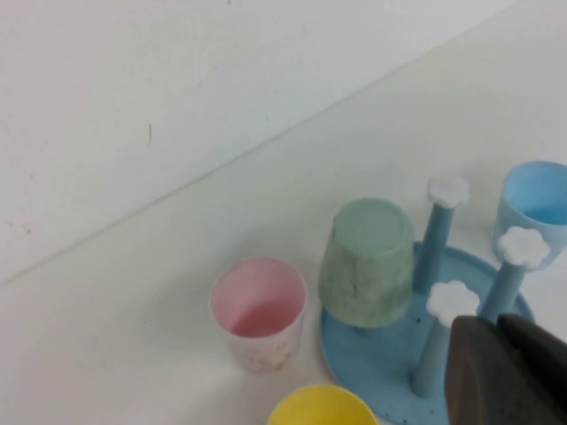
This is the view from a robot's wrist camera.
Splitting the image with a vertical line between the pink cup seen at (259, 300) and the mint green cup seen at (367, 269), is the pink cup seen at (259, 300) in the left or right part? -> left
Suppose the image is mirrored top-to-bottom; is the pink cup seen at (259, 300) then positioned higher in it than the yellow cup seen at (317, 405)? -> no
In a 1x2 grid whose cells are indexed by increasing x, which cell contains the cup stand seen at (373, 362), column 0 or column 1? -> column 1
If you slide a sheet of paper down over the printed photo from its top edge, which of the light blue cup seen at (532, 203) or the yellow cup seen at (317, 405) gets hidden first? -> the light blue cup
